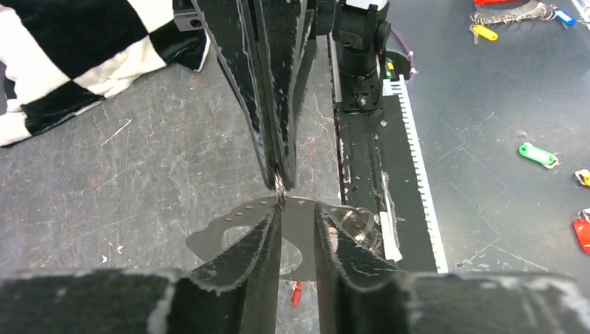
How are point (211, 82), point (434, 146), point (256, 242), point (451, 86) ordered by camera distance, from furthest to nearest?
point (211, 82), point (451, 86), point (434, 146), point (256, 242)

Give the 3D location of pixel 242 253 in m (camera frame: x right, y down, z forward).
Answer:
(-0.015, 0.025, 0.092)

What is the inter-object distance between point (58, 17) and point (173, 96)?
0.670 ft

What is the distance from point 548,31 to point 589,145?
0.872 ft

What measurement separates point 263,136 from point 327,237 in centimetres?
4.8

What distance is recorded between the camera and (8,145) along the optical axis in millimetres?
578

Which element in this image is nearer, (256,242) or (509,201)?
(256,242)

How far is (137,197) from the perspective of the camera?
508 mm

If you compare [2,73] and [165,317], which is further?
[2,73]

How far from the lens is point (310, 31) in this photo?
15.4cm

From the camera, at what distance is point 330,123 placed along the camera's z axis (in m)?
0.550

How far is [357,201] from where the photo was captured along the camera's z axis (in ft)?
1.562

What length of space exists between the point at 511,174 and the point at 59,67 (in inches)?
29.30

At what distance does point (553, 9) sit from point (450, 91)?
320 mm

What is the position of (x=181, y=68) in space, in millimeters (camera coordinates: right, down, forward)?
(-226, -196, 640)

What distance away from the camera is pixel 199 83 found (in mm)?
617

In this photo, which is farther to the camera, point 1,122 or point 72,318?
point 1,122

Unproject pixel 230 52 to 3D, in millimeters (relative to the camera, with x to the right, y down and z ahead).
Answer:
(-22, -40, 112)

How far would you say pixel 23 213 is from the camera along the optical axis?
0.510 m

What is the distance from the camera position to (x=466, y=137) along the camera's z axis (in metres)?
0.513

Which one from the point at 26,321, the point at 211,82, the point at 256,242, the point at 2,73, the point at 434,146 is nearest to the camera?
the point at 26,321

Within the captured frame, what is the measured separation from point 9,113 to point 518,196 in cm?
86.2

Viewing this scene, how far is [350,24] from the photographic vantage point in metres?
0.480
